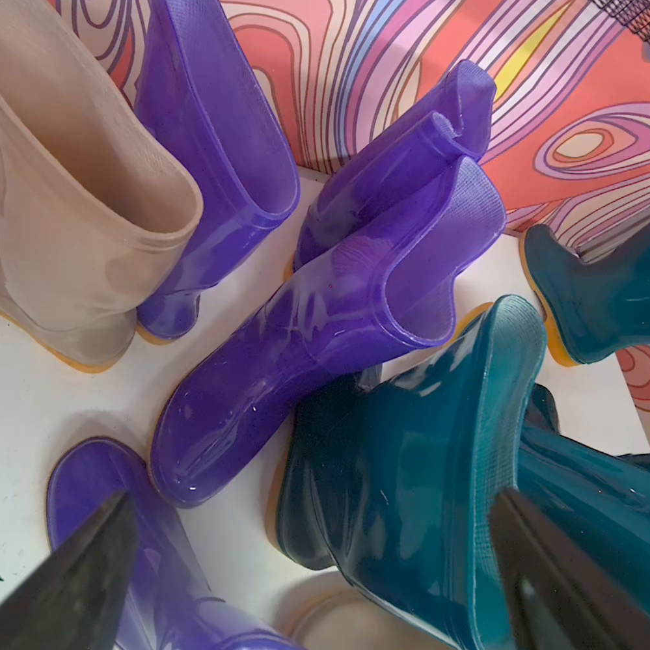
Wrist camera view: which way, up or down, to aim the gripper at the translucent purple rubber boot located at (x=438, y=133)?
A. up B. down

A

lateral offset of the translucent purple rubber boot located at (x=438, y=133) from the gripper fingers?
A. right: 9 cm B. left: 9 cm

A

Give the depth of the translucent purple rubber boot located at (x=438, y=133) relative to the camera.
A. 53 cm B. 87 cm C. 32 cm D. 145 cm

C

